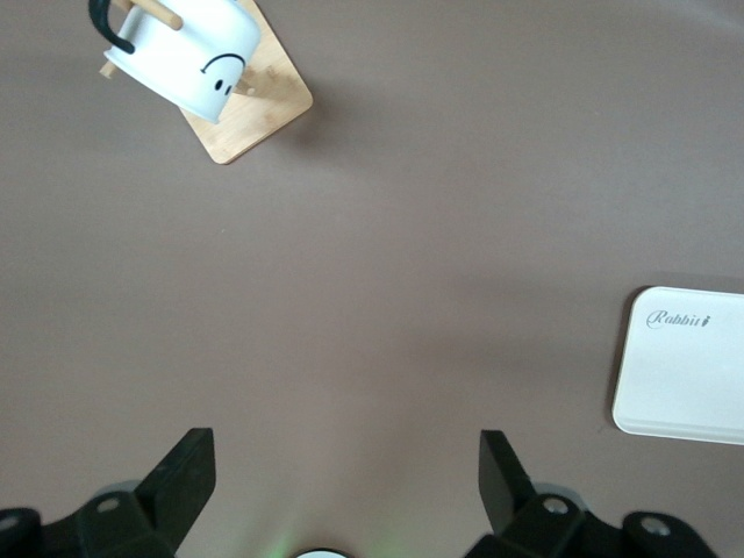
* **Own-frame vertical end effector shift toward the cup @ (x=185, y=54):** Up
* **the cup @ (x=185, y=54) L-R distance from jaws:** Left: 13.1 cm
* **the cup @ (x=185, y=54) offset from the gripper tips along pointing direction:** 18.7 cm
